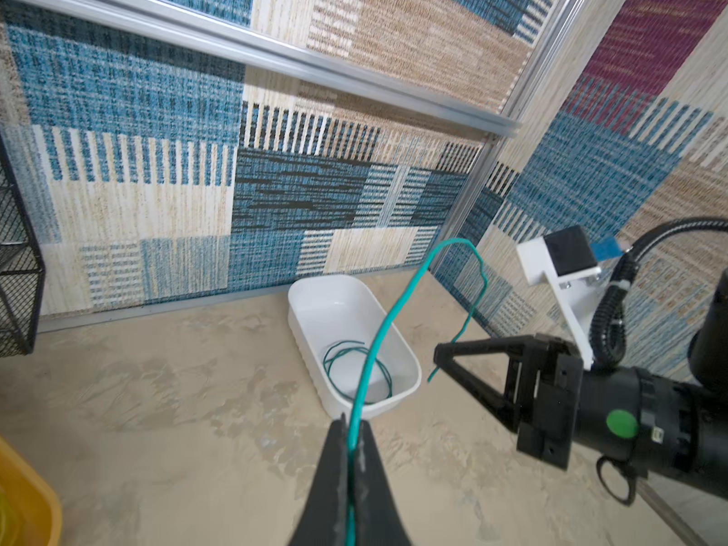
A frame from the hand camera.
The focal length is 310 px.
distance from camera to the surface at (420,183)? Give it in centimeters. Around 69.7 cm.
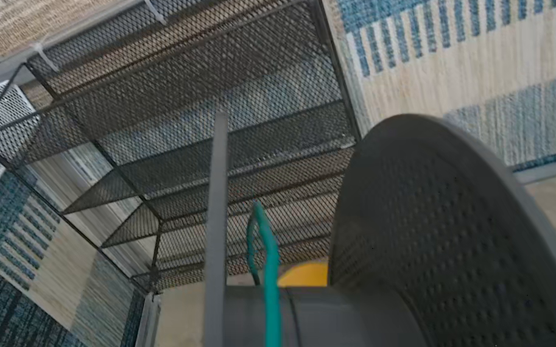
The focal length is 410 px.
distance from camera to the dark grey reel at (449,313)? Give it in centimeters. Around 11.3 cm.
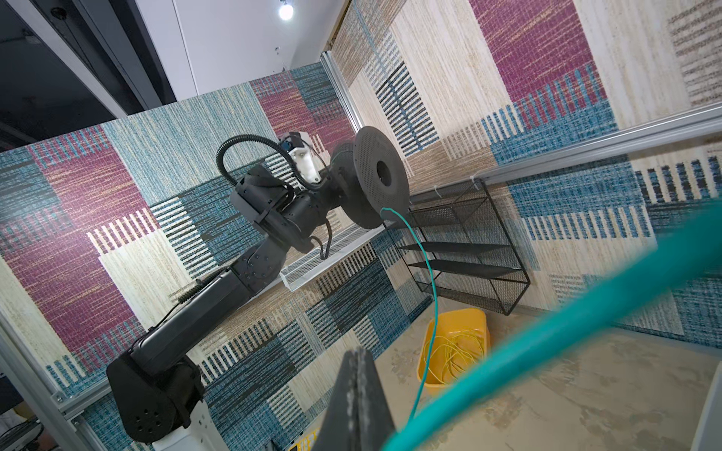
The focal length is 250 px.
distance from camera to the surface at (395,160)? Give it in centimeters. Around 58.3 cm.
